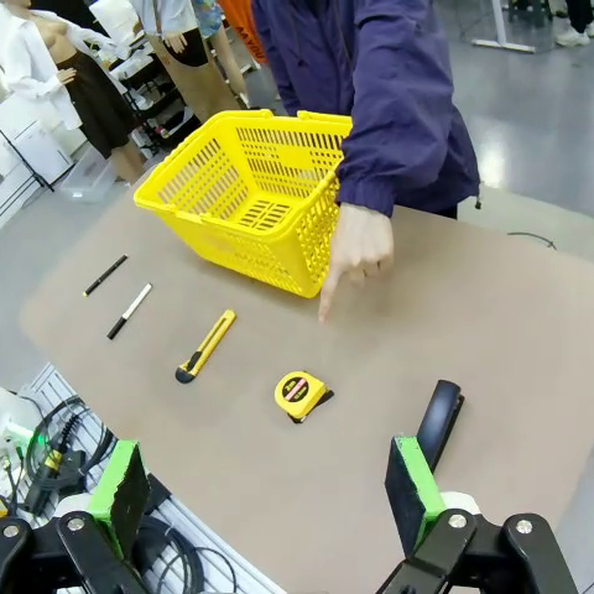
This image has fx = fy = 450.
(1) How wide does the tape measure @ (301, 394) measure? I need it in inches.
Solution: 2.5 inches
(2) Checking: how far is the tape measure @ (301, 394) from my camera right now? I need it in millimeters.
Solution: 598 millimeters
